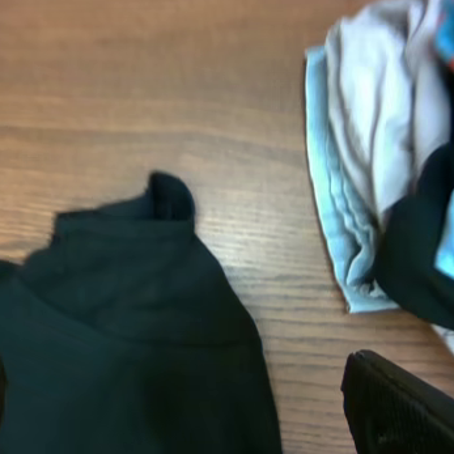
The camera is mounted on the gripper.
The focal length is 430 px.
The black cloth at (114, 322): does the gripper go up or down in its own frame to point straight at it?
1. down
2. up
1.
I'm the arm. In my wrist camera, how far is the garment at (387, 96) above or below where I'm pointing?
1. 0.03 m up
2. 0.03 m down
1.
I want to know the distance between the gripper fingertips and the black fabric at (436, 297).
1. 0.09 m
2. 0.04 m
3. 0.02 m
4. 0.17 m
4.
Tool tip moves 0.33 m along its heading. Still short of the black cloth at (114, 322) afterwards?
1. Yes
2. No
2.
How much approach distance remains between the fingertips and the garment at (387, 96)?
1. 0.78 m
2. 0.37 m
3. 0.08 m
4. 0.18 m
4.
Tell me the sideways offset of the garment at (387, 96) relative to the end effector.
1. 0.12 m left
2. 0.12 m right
2.
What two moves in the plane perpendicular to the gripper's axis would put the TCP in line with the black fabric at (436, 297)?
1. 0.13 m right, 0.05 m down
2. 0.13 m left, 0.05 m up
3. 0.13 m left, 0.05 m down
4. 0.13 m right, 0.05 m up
1.
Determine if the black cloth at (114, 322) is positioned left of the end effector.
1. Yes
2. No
1.
